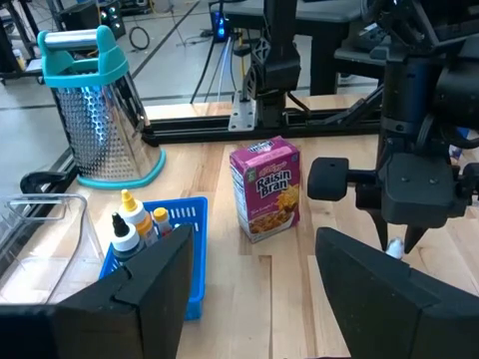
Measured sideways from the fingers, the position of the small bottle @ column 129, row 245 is 4.3 inches to the left.
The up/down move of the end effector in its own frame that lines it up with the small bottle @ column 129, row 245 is 4.6 inches down.
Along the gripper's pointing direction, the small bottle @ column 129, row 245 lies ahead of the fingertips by 7.4 inches.
